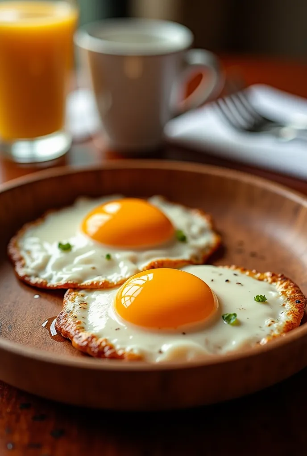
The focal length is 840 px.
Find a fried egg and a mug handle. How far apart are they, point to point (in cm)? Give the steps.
Fried egg: pixel (110, 241), depth ≈ 42.4 cm
Mug handle: pixel (205, 84), depth ≈ 59.7 cm
Offset across the image ≈ 12.3 cm
Depth offset = 59.7 - 42.4 = 17.3 cm
Straight-line distance = √(offset across the image² + depth offset²) = √(12.3² + 17.3²) = 21.2 cm
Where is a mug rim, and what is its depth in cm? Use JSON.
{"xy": [136, 48], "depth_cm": 53.7}
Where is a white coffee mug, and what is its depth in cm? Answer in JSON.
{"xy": [143, 76], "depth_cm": 53.2}
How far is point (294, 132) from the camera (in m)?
0.55
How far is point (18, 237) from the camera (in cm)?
43.8
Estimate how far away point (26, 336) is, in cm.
37.3
